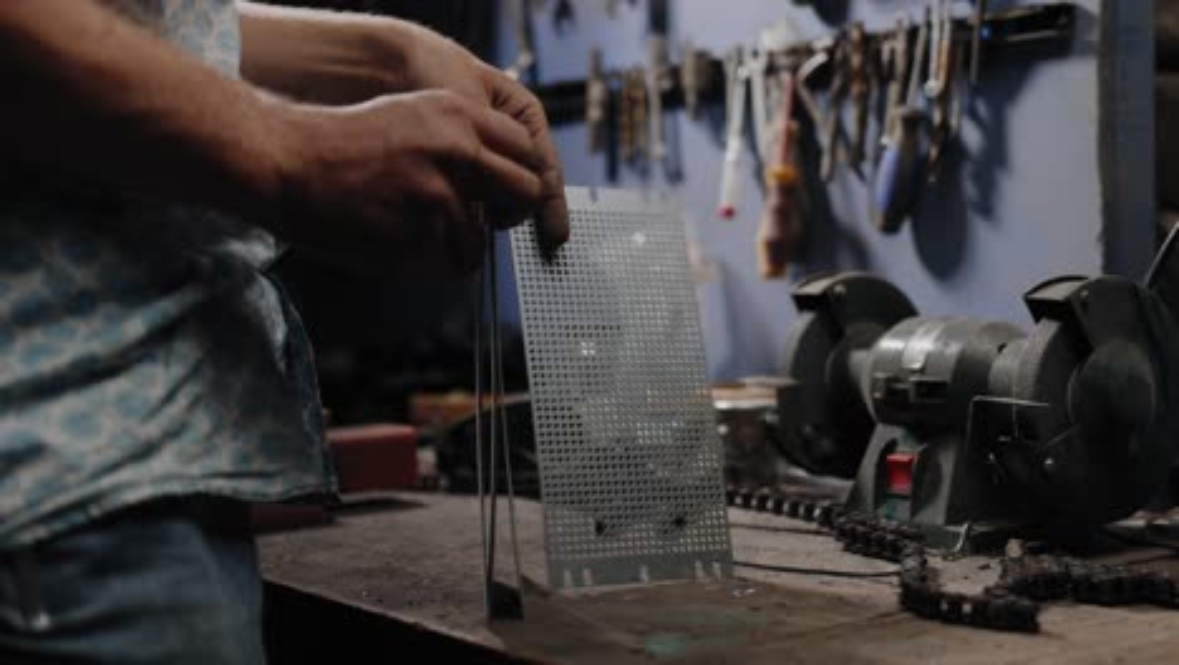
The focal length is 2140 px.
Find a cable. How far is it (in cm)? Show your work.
Pixel: (820, 570)
Endpoints: (734, 565), (895, 575)
Size in the image = √((895 − 734)² + (575 − 565)²) = 161 px
Physical size ≈ 11.7 cm
Depth = focal length × physical size / size in the image = 2140 × 11.7 / 161 = 155.5 cm
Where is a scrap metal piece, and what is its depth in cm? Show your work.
Pixel: (623, 396)
Endpoints: (598, 190), (643, 578)
Size in the image = √((643 − 598)² + (578 − 190)²) = 391 px
Physical size ≈ 27.4 cm
Depth = focal length × physical size / size in the image = 2140 × 27.4 / 391 = 150.0 cm
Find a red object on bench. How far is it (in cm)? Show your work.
Pixel: (374, 457)
Endpoints: (333, 454), (416, 459)
Size in the image = √((416 − 333)² + (459 − 454)²) = 83 px
Physical size ≈ 7.8 cm
Depth = focal length × physical size / size in the image = 2140 × 7.8 / 83 = 201.1 cm
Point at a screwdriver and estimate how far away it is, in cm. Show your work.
Pixel: (903, 154)
Endpoints: (888, 233), (925, 23)
Size in the image = √((925 − 888)² + (233 − 23)²) = 213 px
Physical size ≈ 22.0 cm
Depth = focal length × physical size / size in the image = 2140 × 22.0 / 213 = 221.0 cm
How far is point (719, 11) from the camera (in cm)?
254.8
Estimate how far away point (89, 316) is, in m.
1.146
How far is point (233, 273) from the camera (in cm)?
122.2
